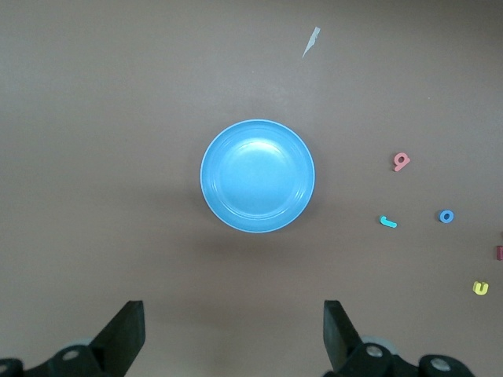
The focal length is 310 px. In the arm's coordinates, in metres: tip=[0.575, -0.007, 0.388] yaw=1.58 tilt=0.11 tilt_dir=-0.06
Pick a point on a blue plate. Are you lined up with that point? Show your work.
Blue plate: pixel (257, 166)
Where the gripper would land: (249, 184)
Offset right in the image ≈ 0.013 m
Offset up in the image ≈ 0.030 m
Image right, in the arm's axes = (cos(yaw), sin(yaw)) = (cos(1.58), sin(1.58)) = (-0.009, 1.000)
Image up, in the arm's axes = (-sin(yaw), cos(yaw)) = (-1.000, -0.009)
Move = offset right × image right + offset up × image up = 0.013 × (-0.009, 1.000) + 0.030 × (-1.000, -0.009) = (-0.030, 0.013) m
Target = tip + move = (0.575, -0.007) + (-0.030, 0.013) = (0.545, 0.006) m
Distance to move = √((-0.030)² + 0.013²) = 0.033 m
Lined up (within 0.02 m)? 0.033 ≥ 0.02, so no
